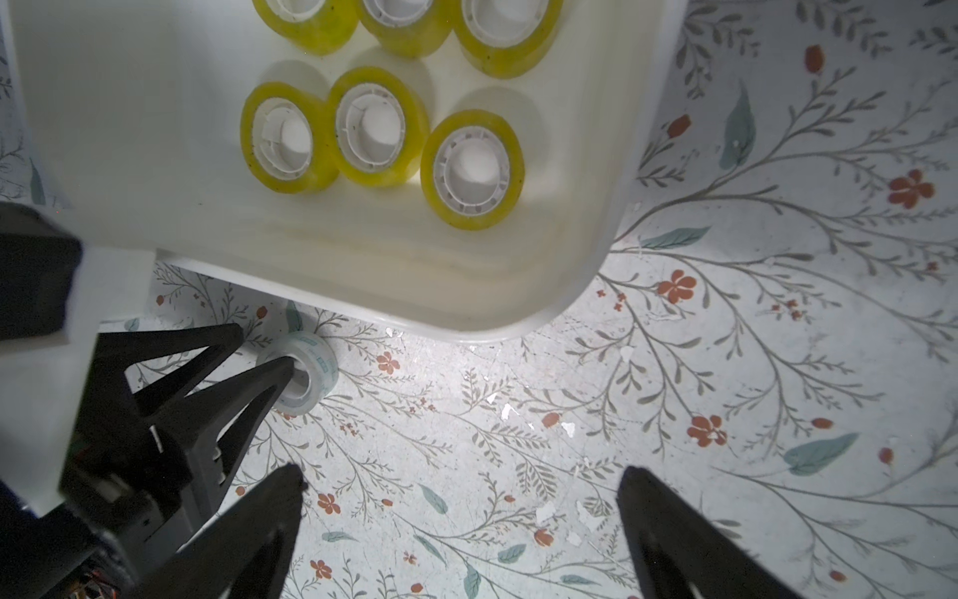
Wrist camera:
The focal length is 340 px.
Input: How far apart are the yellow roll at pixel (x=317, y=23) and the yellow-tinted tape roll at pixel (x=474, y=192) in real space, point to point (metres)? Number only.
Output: 0.100
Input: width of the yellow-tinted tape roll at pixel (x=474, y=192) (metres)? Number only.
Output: 0.047
